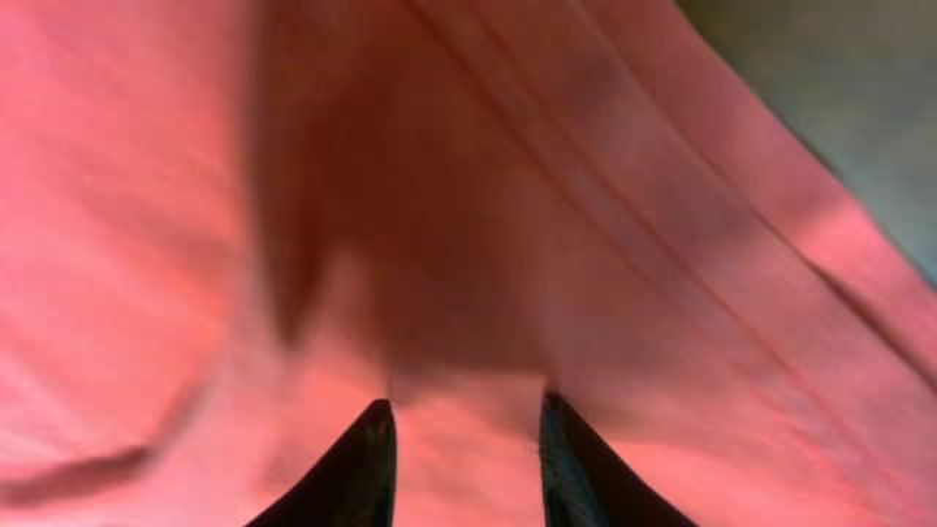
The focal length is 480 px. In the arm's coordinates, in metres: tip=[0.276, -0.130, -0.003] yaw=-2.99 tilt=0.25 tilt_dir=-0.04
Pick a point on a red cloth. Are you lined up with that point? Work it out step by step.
Red cloth: at (577, 224)
Where the gripper would land: (476, 399)
Error right in the image: about 0.018 m
Error up in the image: about 0.043 m
Image right, in the arm's axes = (cos(yaw), sin(yaw)) = (cos(-2.99), sin(-2.99)) = (-0.989, -0.151)
Image up, in the arm's axes = (-sin(yaw), cos(yaw)) = (0.151, -0.989)
Move = error right * image right + error up * image up = 0.018 * (-0.989, -0.151) + 0.043 * (0.151, -0.989) = (-0.011, -0.045) m
Goal = tip + move = (0.276, -0.130) + (-0.011, -0.045) = (0.265, -0.175) m
Distance to move = sqrt((-0.011)^2 + (-0.045)^2) = 0.046 m
Lined up (within 0.02 m)? 0.046 >= 0.02, so no
